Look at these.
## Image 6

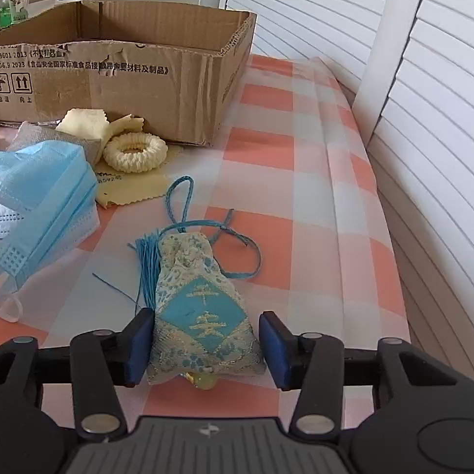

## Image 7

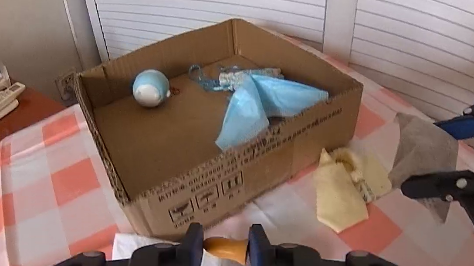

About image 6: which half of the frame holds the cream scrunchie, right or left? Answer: Left.
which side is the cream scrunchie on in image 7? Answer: Right.
